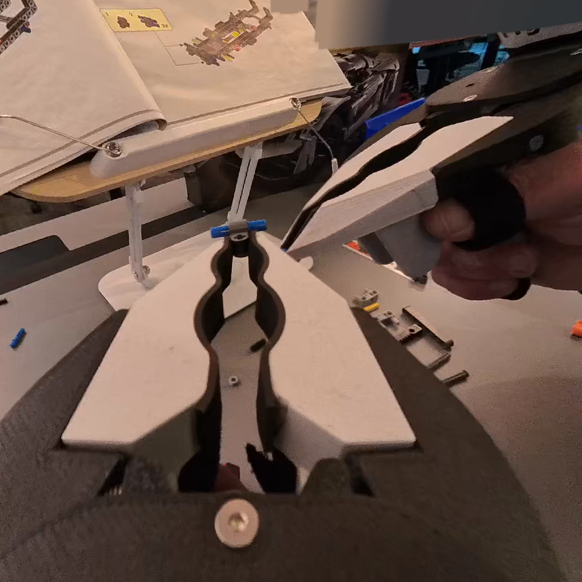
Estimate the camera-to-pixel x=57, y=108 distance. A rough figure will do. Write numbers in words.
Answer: Twenty-one centimetres
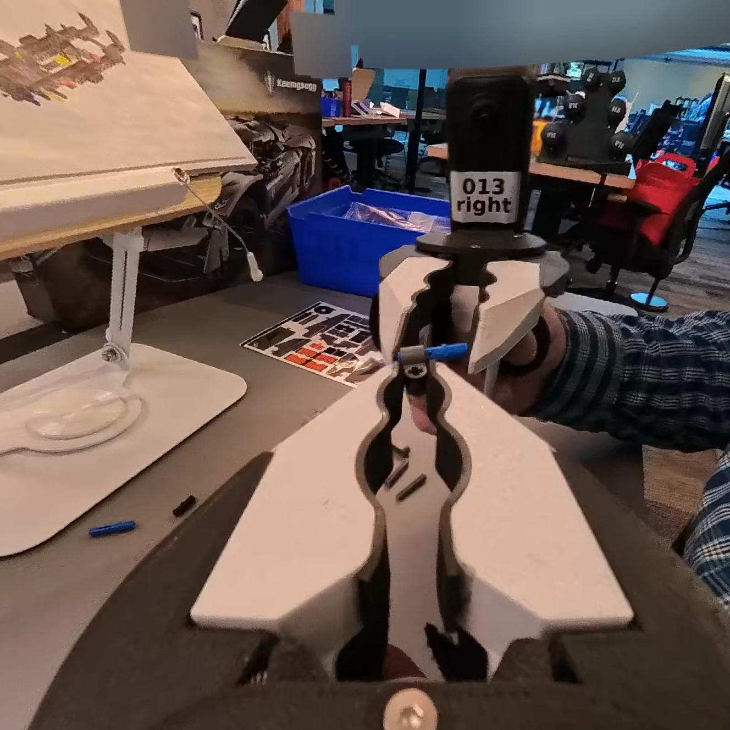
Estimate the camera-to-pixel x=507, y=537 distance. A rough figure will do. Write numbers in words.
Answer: Seven centimetres
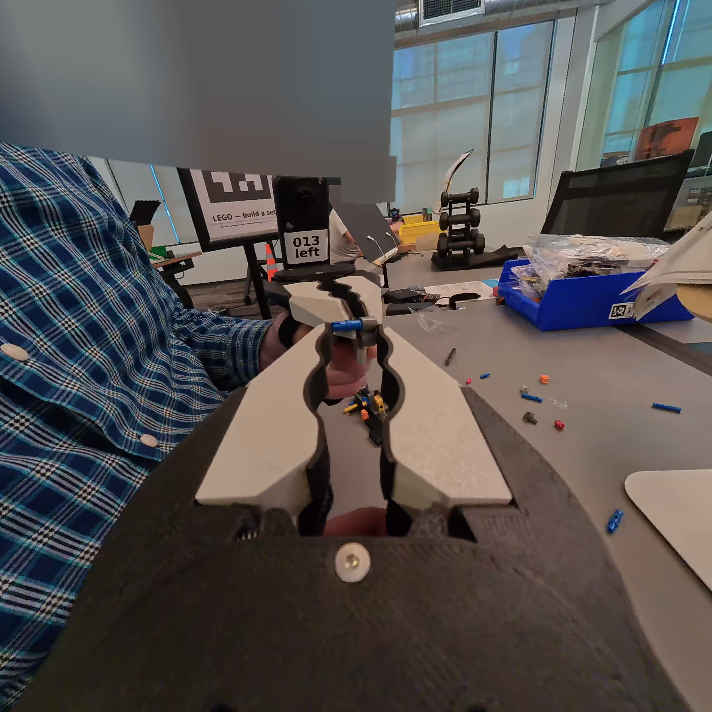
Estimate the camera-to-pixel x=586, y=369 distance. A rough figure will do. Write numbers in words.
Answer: Forty-four centimetres
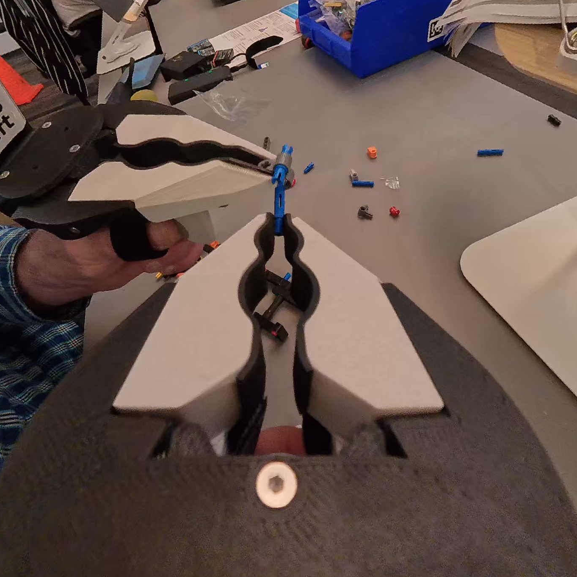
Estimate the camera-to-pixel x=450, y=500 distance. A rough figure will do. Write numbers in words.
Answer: Five centimetres
